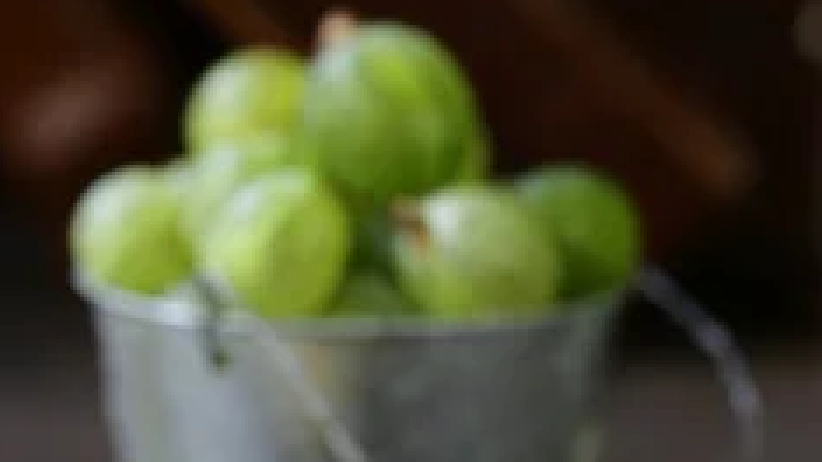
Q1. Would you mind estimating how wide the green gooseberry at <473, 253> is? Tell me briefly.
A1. 0.02 m

